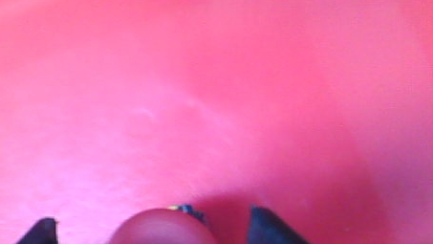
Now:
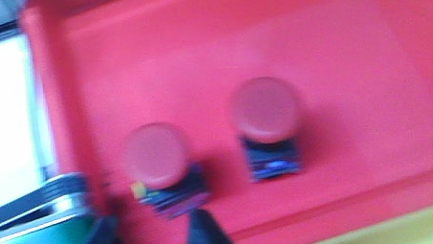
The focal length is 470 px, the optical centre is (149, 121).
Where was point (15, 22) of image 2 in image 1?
out of view
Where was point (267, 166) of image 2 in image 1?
out of view
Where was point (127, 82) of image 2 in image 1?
out of view
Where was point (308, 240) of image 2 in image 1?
out of view
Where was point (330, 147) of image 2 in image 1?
out of view
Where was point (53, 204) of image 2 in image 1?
out of view
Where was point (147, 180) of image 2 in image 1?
out of view
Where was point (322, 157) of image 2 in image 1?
out of view
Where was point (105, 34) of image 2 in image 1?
out of view
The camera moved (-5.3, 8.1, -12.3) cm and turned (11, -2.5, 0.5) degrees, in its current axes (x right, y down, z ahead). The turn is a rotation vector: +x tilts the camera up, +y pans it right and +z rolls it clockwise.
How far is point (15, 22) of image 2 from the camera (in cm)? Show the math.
Match in image 1: out of view, so can't triangulate
Depth: about 40.7 cm
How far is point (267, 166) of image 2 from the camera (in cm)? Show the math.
Match in image 1: out of view, so can't triangulate
Depth: about 28.4 cm
